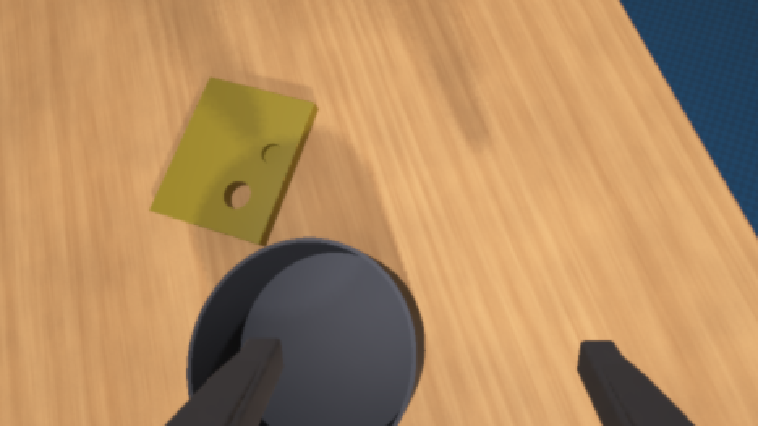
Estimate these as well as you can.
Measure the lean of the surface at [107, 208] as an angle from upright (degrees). 90
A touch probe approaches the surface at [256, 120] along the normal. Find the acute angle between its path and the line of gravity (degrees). 0
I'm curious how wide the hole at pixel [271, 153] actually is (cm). 1
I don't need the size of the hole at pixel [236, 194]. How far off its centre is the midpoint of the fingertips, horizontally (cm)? 12
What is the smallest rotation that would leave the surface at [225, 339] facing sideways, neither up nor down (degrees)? 0
